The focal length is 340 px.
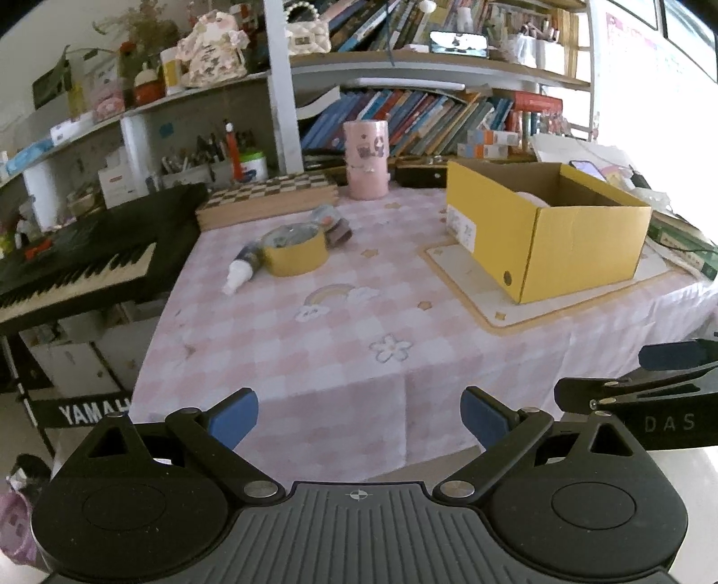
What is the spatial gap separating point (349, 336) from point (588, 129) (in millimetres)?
1083

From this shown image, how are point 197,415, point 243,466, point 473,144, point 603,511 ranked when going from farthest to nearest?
point 473,144 → point 197,415 → point 243,466 → point 603,511

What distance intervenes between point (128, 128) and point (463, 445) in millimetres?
998

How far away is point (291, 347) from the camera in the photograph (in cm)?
33.3

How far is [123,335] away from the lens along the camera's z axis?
93.6 centimetres

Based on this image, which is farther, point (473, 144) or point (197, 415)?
point (473, 144)

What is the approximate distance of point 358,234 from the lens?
538 millimetres

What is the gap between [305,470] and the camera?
1.186 feet

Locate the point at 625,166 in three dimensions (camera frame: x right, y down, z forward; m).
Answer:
(0.732, -0.396, 0.650)

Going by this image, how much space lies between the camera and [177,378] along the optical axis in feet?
0.99

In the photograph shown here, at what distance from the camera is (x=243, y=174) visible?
760 millimetres

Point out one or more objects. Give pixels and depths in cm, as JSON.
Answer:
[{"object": "small wrapped packet", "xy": [334, 224], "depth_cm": 48.2}, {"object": "yellow cardboard box", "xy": [579, 251], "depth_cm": 33.0}, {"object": "pink cylinder holder", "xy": [364, 156], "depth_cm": 62.2}, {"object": "pink checked tablecloth", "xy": [359, 324], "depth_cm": 35.4}, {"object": "chessboard box", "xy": [269, 197], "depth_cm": 61.5}, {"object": "yellow tape roll", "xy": [294, 251], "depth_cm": 42.7}]

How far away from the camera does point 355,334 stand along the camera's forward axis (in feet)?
1.12

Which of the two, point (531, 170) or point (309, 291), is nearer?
point (309, 291)

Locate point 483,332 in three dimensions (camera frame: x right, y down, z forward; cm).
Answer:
(12.7, 2.3, 33.1)

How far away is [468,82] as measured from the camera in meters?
0.83

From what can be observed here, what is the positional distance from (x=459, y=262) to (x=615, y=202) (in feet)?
0.92

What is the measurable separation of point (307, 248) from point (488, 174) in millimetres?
308
